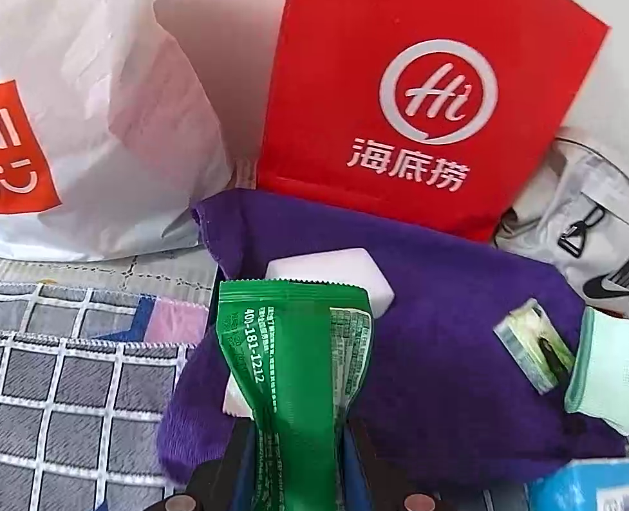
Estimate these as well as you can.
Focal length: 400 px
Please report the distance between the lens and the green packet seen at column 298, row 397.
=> ~4 inches
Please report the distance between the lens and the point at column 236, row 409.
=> ~8 inches
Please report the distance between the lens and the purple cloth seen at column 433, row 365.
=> ~11 inches
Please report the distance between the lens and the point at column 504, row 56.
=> ~9 inches
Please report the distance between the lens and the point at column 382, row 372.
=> ~10 inches
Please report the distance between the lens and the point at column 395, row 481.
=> ~3 inches
